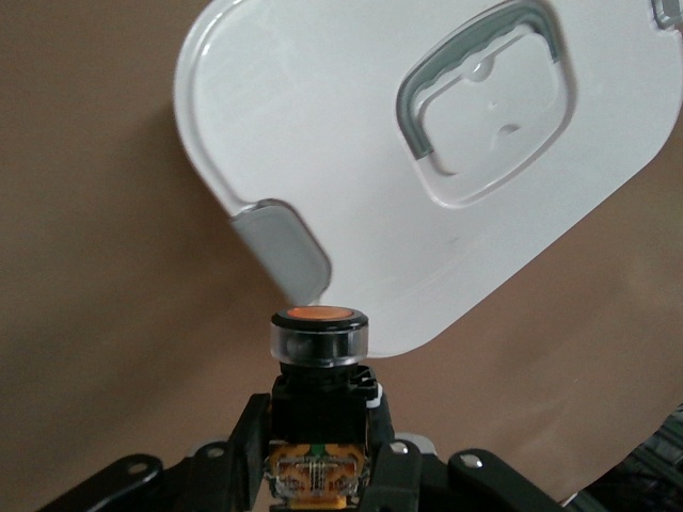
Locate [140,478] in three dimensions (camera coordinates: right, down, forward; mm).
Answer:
(-52, 56, 104)

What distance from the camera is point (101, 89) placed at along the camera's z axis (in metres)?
0.30

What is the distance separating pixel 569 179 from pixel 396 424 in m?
0.34

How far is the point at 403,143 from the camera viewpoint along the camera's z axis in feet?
0.78

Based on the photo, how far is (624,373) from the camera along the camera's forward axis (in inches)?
25.02

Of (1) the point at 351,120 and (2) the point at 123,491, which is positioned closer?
(2) the point at 123,491

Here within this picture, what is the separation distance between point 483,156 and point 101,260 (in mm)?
303

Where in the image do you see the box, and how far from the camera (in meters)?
(427, 160), 0.249 meters

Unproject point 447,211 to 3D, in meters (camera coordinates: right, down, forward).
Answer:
(0.065, -0.031, 0.260)

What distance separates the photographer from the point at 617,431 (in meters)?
0.67

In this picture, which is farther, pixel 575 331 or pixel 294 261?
pixel 575 331

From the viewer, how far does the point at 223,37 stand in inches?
7.44

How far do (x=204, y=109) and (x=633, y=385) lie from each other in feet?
2.45

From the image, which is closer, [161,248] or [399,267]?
[399,267]

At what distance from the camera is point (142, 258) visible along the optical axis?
0.35 metres

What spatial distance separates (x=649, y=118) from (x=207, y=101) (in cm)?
30.9

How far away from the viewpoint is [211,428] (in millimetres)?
412

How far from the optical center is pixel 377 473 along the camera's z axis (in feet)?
0.34

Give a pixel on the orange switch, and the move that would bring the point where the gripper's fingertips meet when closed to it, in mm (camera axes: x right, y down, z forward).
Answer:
(318,353), offset (2, -31, -27)
